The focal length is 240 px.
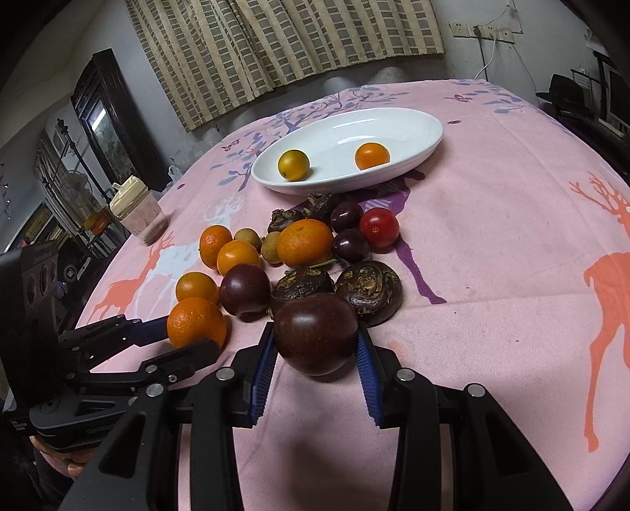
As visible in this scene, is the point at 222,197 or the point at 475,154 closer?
the point at 475,154

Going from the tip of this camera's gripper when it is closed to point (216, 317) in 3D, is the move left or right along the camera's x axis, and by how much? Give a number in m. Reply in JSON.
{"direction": "left", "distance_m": 0.070}

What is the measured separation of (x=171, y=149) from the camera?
4.394 feet

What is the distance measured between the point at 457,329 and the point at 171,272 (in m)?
0.31

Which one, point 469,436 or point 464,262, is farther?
point 464,262

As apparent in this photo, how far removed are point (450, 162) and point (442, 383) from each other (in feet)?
0.74

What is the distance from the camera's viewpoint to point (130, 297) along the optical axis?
278mm

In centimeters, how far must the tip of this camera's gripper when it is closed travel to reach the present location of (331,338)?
3.0

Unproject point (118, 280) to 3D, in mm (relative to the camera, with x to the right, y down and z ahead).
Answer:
(-364, 23, 336)

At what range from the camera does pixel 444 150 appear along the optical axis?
238mm

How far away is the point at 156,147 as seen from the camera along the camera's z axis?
132.2 centimetres

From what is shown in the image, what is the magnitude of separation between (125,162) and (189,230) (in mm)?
1608

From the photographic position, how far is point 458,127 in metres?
0.27

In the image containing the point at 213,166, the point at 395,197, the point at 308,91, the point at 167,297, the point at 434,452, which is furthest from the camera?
the point at 308,91

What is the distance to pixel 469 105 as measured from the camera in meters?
0.32

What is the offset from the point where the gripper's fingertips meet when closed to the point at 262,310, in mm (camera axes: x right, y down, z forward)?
(-39, -6, 38)

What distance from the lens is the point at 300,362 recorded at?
10.5 centimetres

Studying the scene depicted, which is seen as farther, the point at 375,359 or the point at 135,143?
the point at 135,143

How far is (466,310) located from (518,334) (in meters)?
0.04

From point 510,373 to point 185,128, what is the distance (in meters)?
1.62

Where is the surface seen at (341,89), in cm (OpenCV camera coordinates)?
(11.8, -85.2, 92.0)

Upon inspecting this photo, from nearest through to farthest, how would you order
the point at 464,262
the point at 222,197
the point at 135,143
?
1. the point at 464,262
2. the point at 222,197
3. the point at 135,143

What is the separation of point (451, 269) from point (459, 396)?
96 millimetres

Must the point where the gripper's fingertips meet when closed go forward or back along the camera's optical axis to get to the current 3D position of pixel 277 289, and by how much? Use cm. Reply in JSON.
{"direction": "forward", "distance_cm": 2.5}

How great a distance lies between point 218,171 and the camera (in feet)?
1.57

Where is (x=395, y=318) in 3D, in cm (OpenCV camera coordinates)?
(4.6, 3.0, 13.4)

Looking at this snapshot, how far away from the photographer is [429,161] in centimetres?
23.1
